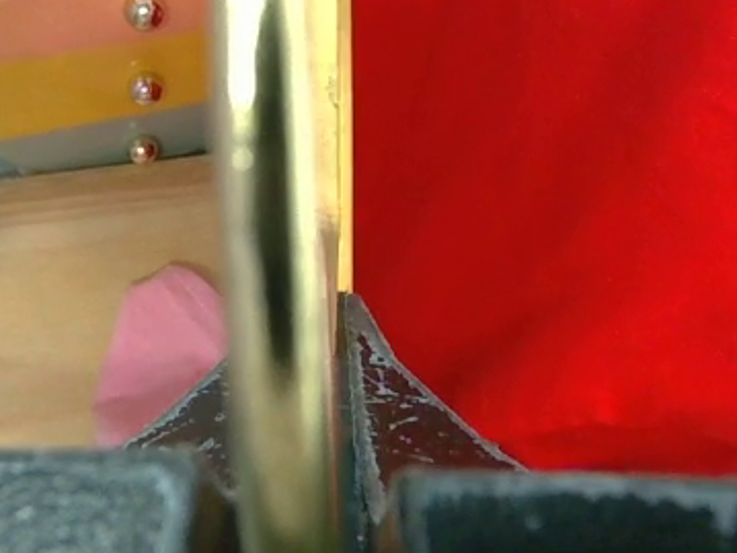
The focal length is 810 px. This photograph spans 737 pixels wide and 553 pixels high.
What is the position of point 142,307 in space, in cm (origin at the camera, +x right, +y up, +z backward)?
(-16.8, -2.2, -59.3)

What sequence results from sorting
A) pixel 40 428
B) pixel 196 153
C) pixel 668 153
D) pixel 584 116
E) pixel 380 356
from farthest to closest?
pixel 196 153 → pixel 40 428 → pixel 584 116 → pixel 668 153 → pixel 380 356

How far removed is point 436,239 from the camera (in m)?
0.43

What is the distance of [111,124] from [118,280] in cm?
12.1

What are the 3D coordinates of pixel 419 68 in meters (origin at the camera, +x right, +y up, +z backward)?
(0.026, 0.106, -0.407)

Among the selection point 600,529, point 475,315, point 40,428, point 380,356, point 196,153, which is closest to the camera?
point 600,529

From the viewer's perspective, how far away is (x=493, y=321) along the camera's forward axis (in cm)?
40.4

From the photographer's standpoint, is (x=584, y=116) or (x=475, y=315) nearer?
(x=584, y=116)

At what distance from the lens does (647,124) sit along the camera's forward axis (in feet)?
1.01

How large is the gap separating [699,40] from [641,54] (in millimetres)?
25

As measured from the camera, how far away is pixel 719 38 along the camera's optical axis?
0.895 ft

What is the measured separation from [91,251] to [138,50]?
17.9cm

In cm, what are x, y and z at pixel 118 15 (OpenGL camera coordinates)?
(-14.6, 15.1, -44.8)

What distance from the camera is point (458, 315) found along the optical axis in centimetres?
42.5

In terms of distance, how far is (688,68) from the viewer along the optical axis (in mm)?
286

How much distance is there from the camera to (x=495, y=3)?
1.163 feet

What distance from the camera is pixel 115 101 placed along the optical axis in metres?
0.52

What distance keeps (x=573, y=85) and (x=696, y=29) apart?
61 mm

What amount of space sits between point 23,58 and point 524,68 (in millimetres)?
291

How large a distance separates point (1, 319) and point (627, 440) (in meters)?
0.43

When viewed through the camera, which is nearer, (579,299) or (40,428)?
(579,299)

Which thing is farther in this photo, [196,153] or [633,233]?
[196,153]

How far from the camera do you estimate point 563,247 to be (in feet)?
1.17
